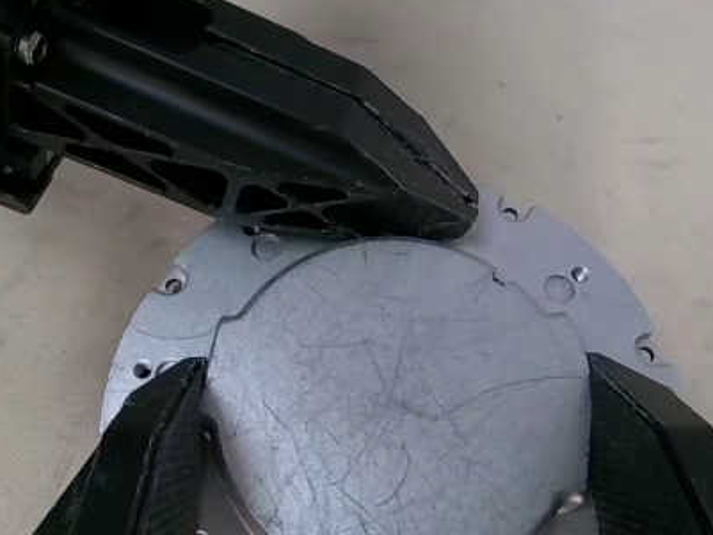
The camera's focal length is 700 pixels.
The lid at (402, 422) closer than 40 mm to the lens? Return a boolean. false
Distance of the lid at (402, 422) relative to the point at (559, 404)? 22 mm
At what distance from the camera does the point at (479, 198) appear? 116 mm
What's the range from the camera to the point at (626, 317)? 112 mm
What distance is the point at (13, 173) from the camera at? 107 mm
